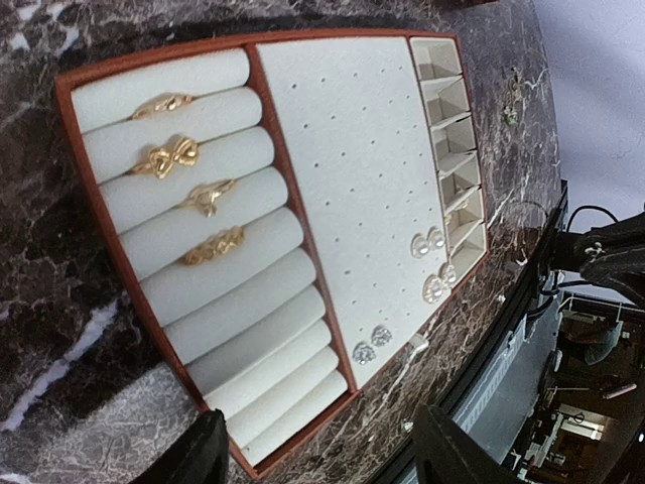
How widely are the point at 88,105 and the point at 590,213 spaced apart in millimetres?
789

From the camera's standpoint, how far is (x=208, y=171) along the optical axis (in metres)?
0.095

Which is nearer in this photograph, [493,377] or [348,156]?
[348,156]

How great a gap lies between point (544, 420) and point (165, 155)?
398.9 cm

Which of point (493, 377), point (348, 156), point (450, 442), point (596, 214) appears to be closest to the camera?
point (450, 442)

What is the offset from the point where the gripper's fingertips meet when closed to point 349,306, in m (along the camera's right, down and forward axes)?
(0.012, -0.028, 0.047)

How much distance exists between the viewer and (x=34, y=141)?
0.077 metres

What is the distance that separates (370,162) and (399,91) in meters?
0.041

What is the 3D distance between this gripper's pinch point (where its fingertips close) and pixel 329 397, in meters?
0.051

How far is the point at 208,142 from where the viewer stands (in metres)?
0.094

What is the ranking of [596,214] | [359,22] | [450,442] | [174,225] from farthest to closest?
1. [596,214]
2. [359,22]
3. [174,225]
4. [450,442]

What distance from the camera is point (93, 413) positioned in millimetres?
96

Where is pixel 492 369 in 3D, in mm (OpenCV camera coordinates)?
(205, 145, 344)

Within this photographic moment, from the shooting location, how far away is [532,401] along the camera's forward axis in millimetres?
642

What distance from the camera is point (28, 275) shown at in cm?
8.1

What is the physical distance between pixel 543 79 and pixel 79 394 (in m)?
0.630

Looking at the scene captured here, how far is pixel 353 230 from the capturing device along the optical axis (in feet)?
0.444

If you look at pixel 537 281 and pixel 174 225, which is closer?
pixel 174 225

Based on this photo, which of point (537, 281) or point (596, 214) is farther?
point (596, 214)

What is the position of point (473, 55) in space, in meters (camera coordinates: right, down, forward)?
(0.135, -0.158, 0.242)

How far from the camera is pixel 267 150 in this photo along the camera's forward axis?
0.107m

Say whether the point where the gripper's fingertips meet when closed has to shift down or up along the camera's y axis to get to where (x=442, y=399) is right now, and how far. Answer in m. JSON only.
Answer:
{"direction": "down", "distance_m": 0.086}

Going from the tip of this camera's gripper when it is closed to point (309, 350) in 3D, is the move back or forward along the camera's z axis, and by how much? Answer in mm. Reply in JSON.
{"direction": "forward", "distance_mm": 38}

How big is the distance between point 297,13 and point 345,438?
0.755 feet

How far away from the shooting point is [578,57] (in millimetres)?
444

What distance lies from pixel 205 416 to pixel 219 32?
0.424 feet

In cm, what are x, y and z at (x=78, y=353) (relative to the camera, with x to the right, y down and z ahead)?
(-7.8, 3.7, 9.3)
